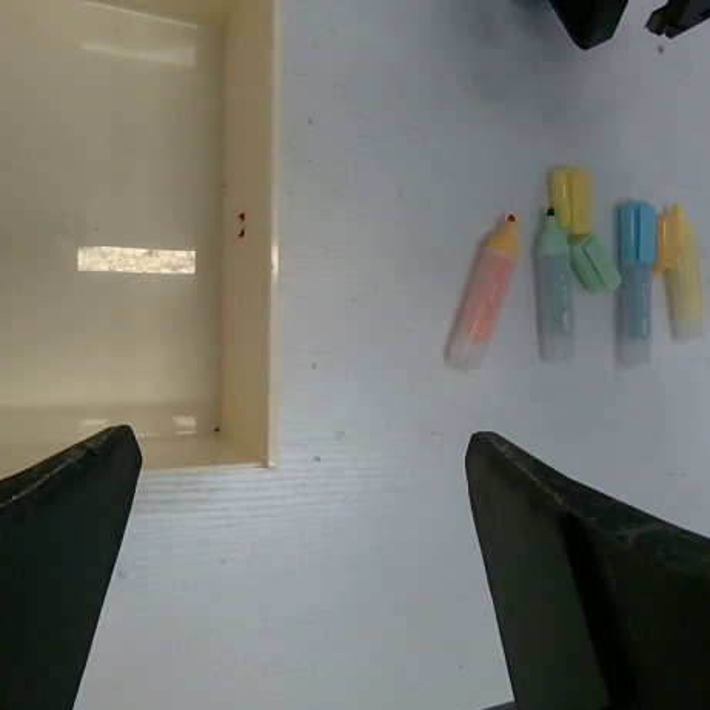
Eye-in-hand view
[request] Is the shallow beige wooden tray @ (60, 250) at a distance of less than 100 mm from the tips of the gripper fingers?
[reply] No
